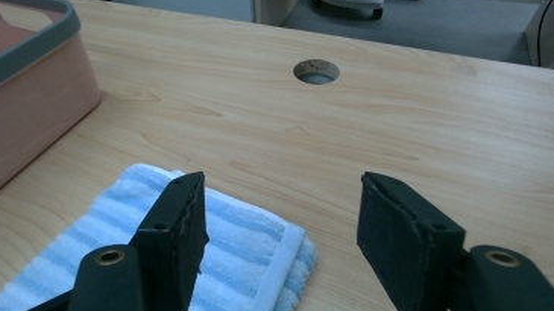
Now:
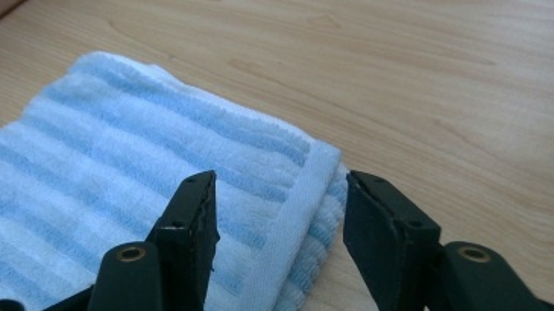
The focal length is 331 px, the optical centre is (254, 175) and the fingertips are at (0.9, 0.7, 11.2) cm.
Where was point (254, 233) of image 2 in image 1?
[249, 287]
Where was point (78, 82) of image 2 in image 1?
[128, 186]
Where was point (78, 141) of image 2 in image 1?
[129, 227]
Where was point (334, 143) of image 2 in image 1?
[303, 223]
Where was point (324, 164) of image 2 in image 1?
[294, 239]
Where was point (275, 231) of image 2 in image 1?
[263, 285]
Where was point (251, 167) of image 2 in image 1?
[246, 243]
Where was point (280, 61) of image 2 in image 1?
[266, 162]
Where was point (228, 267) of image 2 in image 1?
out of view
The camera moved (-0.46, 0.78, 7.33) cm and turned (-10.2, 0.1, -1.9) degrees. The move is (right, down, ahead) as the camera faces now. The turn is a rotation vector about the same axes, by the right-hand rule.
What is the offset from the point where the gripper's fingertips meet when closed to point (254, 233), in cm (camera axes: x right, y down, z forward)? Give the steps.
Match in image 1: (249, 287)
Lens distortion: small
Without the rotation = (249, 287) rotated by (10.2, -0.1, 1.9) degrees = (246, 224)
Disparity in y = 224 − 233 = -9 px, too small to triangulate
Depth by eye ≈ 12.2 cm
Right of the camera = (x − centre x) × depth ÷ focal length = (254 − 254) × 12.2 ÷ 331 = 0.0 cm
Down from the camera = (y − centre y) × depth ÷ focal length = (233 − 175) × 12.2 ÷ 331 = 2.1 cm
Offset = (right, down, depth) − fingertips = (0.0, 2.1, 12.2) − (0.9, 0.7, 11.2) = (-0.9, 1.4, 1.0) cm
Between the fingers? maybe
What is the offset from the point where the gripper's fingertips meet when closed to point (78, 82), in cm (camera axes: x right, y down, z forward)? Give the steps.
Match in image 1: (128, 186)
Lens distortion: small
Without the rotation = (128, 186) rotated by (10.2, -0.1, 1.9) degrees = (127, 122)
Disparity in x = 127 − 78 = 49 px
Pixels from centre = 127 − 254 = -127 px
Depth = (focal length × move right − pixels from centre × move ahead) ÷ disparity = (331 × (-0.46) − (-127) × 7.33) ÷ 49 = (-152.26 − (-930.91)) ÷ 49 = 778.65 ÷ 49 = 15.9 cm
Right of the camera = (x − centre x) × depth ÷ focal length = (78 − 254) × 15.9 ÷ 331 = -8.5 cm
Down from the camera = (y − centre y) × depth ÷ focal length = (82 − 175) × 15.9 ÷ 331 = -4.5 cm
Offset = (right, down, depth) − fingertips = (-8.5, -4.5, 15.9) − (0.9, 0.7, 11.2) = (-9.4, -5.2, 4.7) cm
Between the fingers? no
